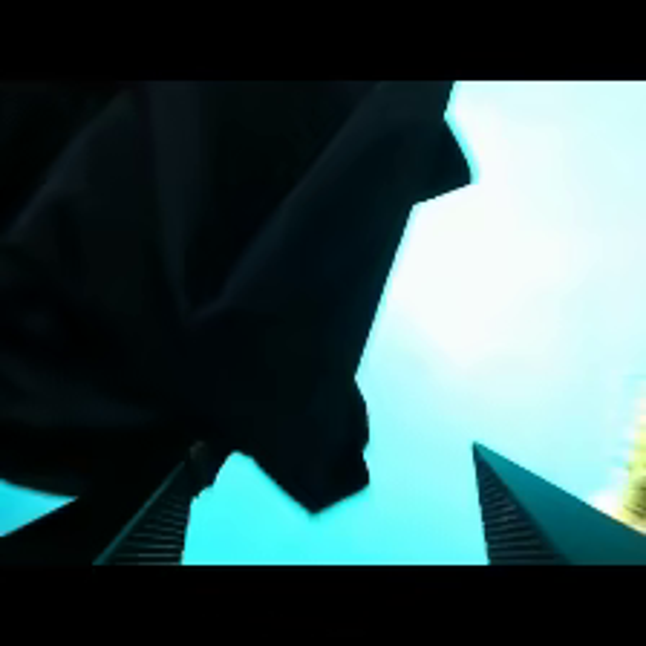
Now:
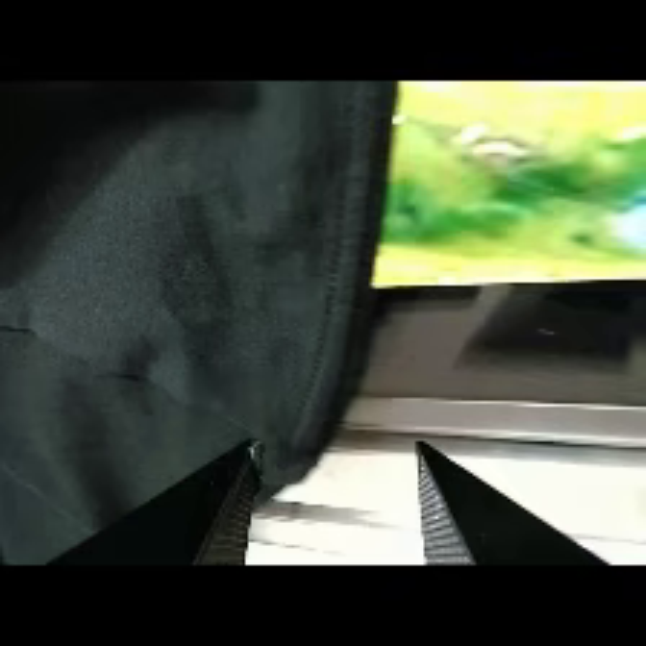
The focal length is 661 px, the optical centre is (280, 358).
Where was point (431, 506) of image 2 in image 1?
on the gripper
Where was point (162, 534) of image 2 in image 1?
on the gripper
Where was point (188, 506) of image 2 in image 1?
on the gripper
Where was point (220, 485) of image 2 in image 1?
on the gripper
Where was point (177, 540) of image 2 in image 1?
on the gripper
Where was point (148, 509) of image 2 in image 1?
on the gripper
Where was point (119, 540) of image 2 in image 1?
on the gripper
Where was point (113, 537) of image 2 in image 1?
on the gripper
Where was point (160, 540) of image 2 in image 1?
on the gripper
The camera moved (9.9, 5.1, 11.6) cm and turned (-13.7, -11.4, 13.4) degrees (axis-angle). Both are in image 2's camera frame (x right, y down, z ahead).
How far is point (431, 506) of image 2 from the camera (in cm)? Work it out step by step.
In image 1: it moves with the camera, so can't triangulate
Estimated depth ≈ 14.5 cm
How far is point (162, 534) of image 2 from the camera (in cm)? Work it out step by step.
In image 1: it moves with the camera, so can't triangulate
Estimated depth ≈ 11.2 cm
